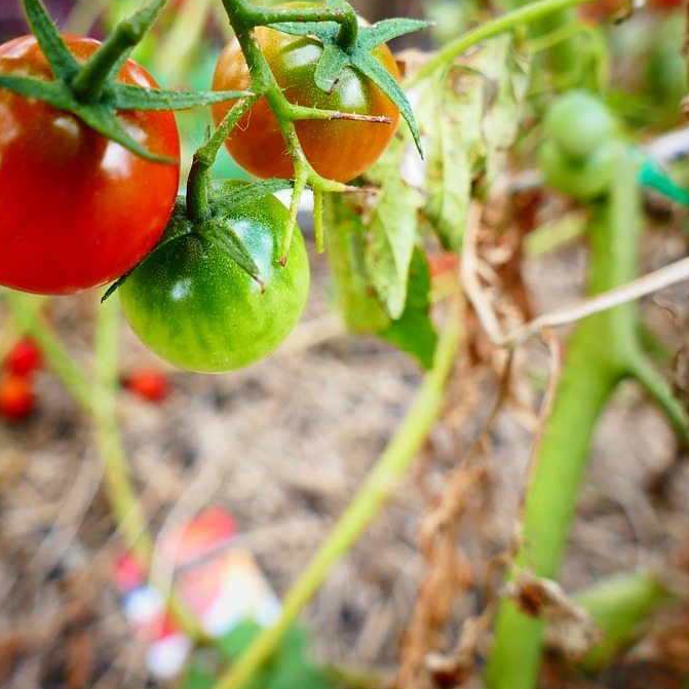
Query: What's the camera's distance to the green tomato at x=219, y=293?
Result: Estimated at 12.0 centimeters.
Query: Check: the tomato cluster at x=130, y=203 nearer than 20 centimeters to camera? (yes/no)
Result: Yes
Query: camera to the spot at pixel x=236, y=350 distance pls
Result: I'd estimate 12.4 centimeters.
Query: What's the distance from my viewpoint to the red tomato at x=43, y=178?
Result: Its depth is about 10.3 centimeters.
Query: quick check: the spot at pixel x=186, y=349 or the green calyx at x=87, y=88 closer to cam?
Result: Going with the green calyx at x=87, y=88.
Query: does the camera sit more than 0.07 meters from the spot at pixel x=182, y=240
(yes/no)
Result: Yes
